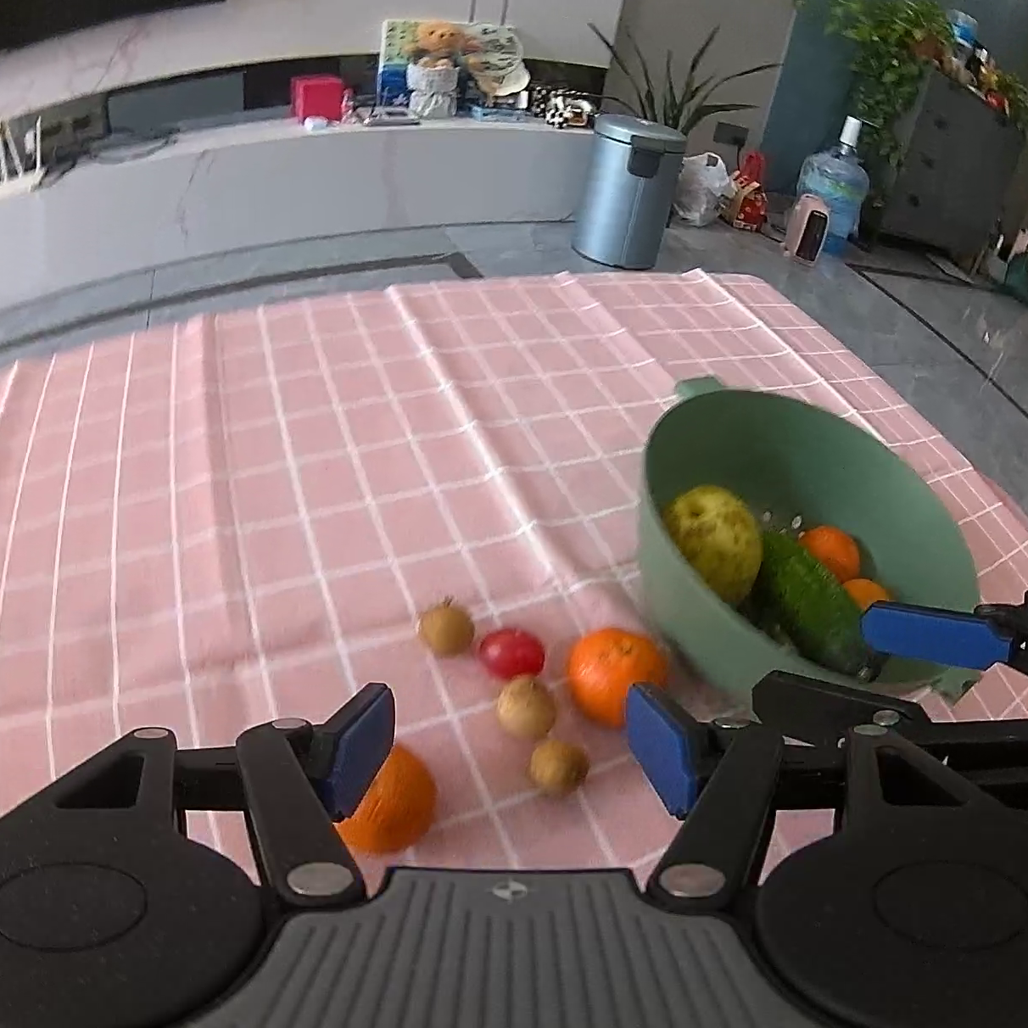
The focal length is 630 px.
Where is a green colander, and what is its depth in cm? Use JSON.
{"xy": [829, 454], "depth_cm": 35.2}
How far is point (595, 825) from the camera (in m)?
0.251
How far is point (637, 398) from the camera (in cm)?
45.9
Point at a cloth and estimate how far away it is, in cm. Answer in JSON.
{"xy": [252, 488], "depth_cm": 35.2}
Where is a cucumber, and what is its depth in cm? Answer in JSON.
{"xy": [807, 606], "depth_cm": 25.7}
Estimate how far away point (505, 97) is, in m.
1.502
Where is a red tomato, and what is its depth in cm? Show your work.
Location: (512, 653)
Endpoints: (478, 657), (545, 649)
Span in pixels = sqrt((545 - 478)^2 + (657 - 649)^2) = 67 px
Actual span ≈ 3.1 cm
Depth = focal length * actual span / span in pixels = 630 * 3.1 / 67 = 29.1 cm
